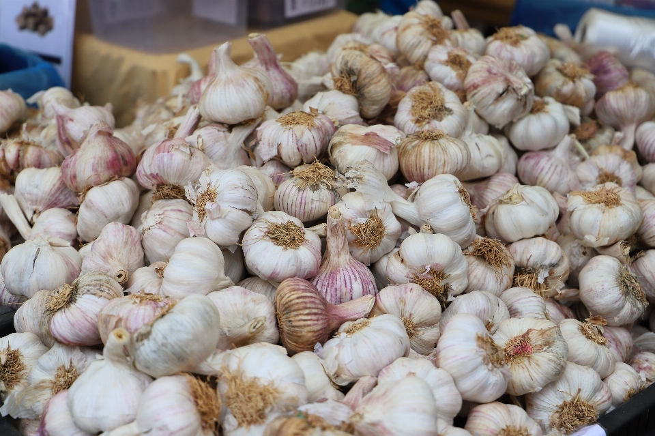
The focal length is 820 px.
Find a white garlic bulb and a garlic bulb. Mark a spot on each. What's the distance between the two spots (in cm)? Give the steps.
White garlic bulb: at (364, 348), depth ~ 57.7 cm
Garlic bulb: at (312, 314), depth ~ 59.8 cm
Offset in the image plane ~ 4.3 cm
Depth offset = 59.8 - 57.7 = 2.1 cm
Straight-line distance = sqrt(offset in the image plane**2 + depth offset**2) = sqrt(4.3**2 + 2.1**2) = 4.8 cm
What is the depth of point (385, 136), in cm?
72.0
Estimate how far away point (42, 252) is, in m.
0.663
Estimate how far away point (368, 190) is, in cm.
67.0
